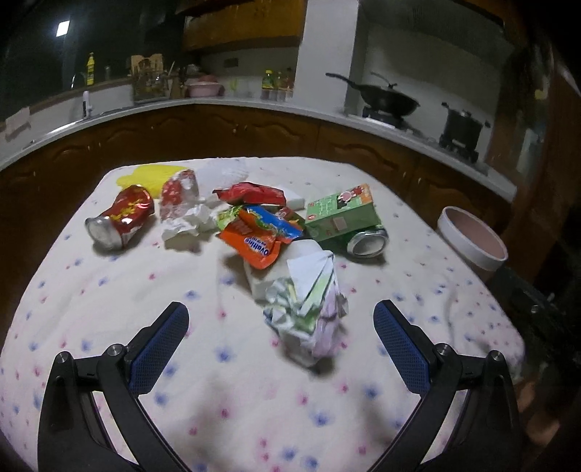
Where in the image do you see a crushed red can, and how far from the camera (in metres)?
(120, 218), 0.226 metres

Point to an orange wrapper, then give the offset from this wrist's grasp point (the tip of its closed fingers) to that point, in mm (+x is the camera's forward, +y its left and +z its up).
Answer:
(261, 236), offset (85, 17, 36)

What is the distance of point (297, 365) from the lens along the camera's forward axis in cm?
15.9

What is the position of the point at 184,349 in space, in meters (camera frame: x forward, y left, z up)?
(0.156, 0.078, -0.091)

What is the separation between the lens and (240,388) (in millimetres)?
138

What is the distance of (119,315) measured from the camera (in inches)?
6.47

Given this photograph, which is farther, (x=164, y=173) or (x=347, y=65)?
(x=347, y=65)

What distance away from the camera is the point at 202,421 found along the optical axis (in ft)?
0.36

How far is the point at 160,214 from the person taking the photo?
0.820 feet

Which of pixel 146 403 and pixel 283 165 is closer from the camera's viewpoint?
pixel 146 403

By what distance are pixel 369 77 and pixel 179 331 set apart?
5.128 ft

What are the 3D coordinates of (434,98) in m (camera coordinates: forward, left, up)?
(0.903, -0.932, 0.839)

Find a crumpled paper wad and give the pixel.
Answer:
[309, 320]

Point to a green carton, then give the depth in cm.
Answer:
(341,214), 24.6 cm

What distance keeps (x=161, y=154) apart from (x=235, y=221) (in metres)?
1.30

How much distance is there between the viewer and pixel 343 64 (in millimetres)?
919

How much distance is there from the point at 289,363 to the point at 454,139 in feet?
3.97

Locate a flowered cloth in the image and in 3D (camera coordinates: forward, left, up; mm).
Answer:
(109,291), at (182, 180, -56)

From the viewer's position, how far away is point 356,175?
514 mm

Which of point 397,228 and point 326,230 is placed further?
point 397,228

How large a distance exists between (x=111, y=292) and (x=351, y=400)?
0.25 m

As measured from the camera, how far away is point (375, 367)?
6.25 inches
